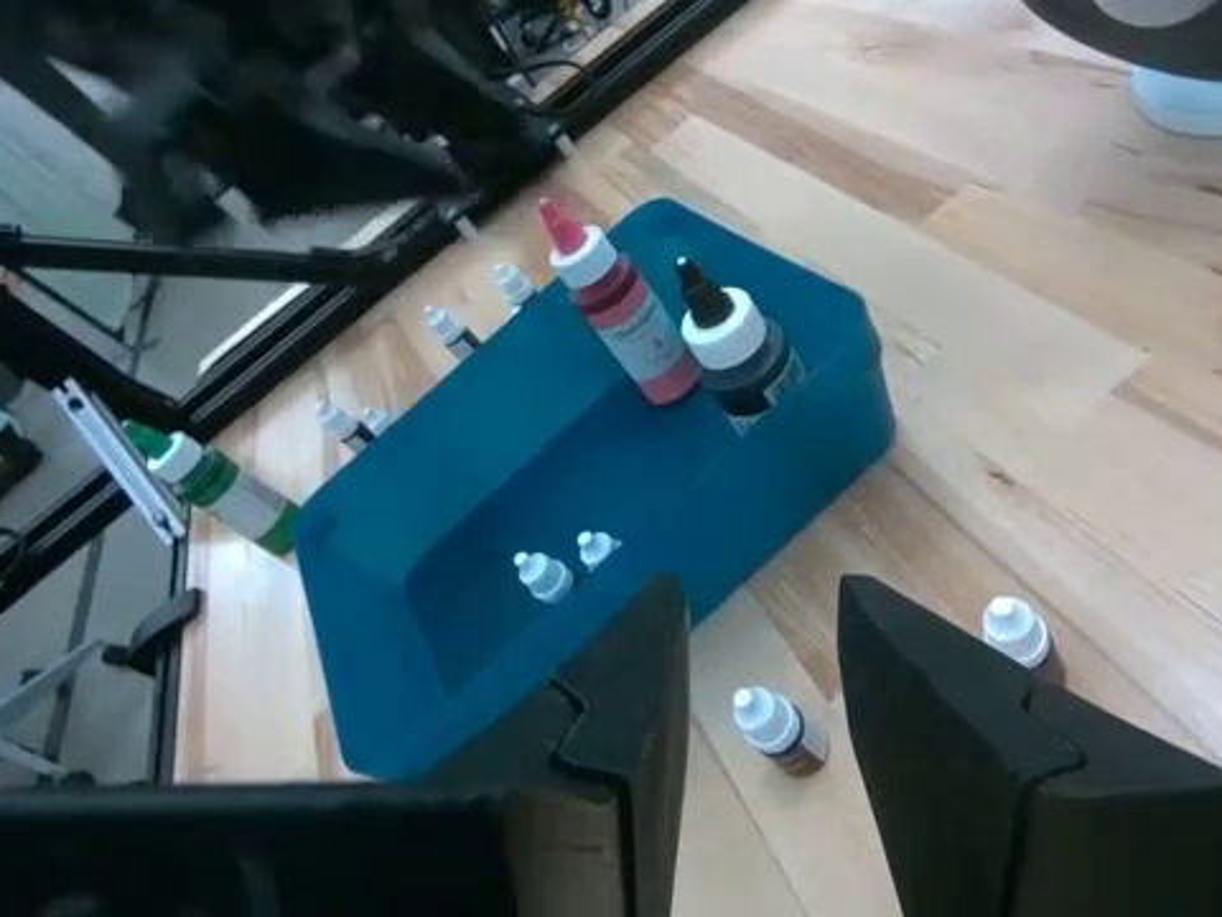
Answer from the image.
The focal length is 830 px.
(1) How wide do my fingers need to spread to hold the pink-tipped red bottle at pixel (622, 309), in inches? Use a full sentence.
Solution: The physical width of the pink-tipped red bottle at pixel (622, 309) comes out to 1.3 in.
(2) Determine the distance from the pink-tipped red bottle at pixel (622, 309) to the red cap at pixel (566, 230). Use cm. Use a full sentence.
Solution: The pink-tipped red bottle at pixel (622, 309) and the red cap at pixel (566, 230) sit about 4.4 cm from each other.
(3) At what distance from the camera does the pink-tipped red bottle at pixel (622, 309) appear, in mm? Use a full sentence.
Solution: The distance from the camera to the pink-tipped red bottle at pixel (622, 309) is 387 mm.
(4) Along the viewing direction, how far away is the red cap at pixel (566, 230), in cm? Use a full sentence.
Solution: In this image, the depth of the red cap at pixel (566, 230) is roughly 36.9 cm.
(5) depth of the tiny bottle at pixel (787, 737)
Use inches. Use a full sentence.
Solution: From where the picture was taken, the tiny bottle at pixel (787, 737) is about 10.3 in away.
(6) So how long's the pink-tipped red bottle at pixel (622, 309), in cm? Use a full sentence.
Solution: The real-world length of the pink-tipped red bottle at pixel (622, 309) comes to approximately 11.6 cm.
